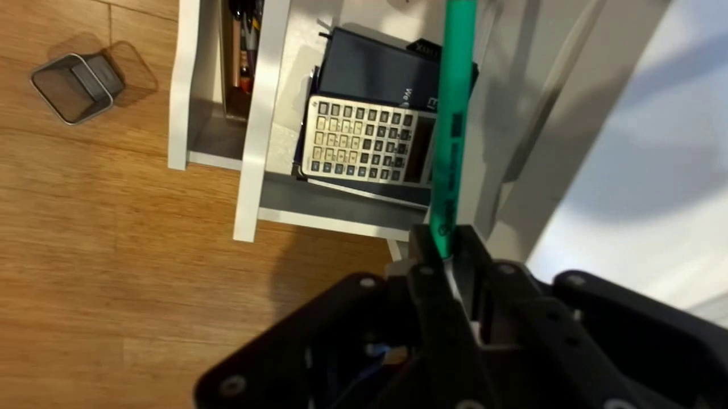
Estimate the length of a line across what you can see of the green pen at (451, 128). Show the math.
True size ≈ 1.0 cm
Edges: (435, 127), (465, 129)
Size in the image = √((465 - 435)² + (129 - 127)²) = 30 px
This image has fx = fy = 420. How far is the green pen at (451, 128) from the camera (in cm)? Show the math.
Distance from the camera = focal length × true size / size in the image = 420 × 1.0 / 30 = 14.0 cm
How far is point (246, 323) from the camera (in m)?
1.139
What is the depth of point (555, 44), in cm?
20.6
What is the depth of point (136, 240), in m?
0.972
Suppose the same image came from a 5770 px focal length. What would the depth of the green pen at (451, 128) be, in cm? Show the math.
Distance from the camera = focal length × true size / size in the image = 5770 × 1.0 / 30 = 192.3 cm
